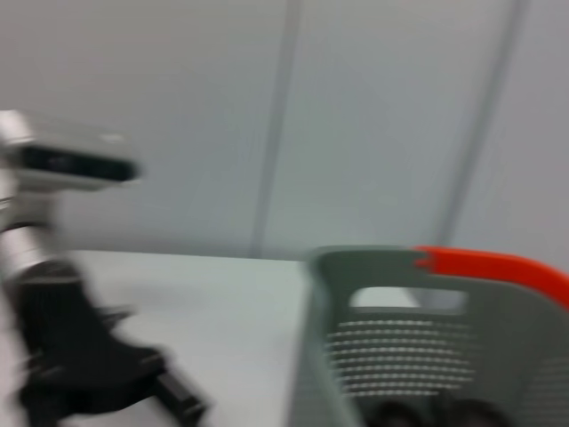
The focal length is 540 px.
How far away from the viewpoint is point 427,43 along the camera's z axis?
72.8 centimetres

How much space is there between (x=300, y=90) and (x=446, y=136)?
0.777 ft

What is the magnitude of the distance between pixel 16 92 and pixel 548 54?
682 mm

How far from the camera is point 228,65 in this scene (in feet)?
2.264

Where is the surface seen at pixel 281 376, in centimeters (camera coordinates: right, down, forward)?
(-0.9, 16.9, 57.0)

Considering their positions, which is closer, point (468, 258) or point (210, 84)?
point (468, 258)

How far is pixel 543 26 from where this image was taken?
718 mm

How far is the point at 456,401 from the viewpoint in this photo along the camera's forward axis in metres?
0.526

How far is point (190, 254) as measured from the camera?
2.652ft

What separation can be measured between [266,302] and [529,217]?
38.8cm

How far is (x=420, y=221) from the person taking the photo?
862mm

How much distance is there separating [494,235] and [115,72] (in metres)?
0.589

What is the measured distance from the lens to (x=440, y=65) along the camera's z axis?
74.6cm

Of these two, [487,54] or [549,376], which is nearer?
[549,376]

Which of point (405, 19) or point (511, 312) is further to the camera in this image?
point (405, 19)

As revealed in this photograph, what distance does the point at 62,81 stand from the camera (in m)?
0.670

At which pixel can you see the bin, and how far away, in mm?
[400, 357], 509 mm

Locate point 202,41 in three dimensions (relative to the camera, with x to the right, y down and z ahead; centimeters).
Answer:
(-10.9, -21.7, 67.1)
